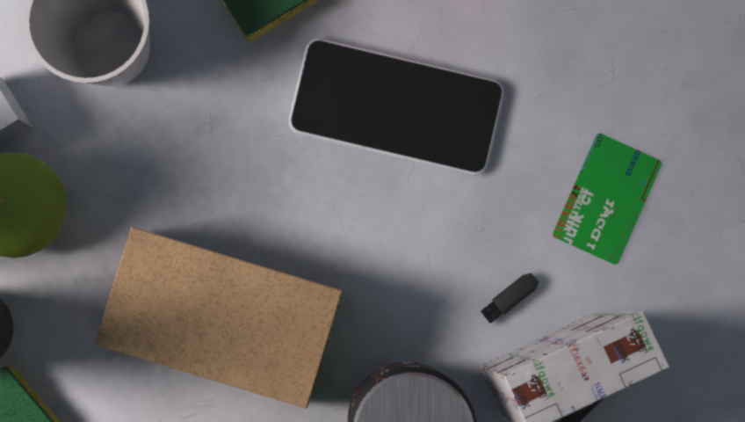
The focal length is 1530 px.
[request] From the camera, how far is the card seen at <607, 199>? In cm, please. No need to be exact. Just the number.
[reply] 114
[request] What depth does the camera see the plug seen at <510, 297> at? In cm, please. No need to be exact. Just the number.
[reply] 113
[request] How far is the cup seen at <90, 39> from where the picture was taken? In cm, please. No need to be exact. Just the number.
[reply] 114
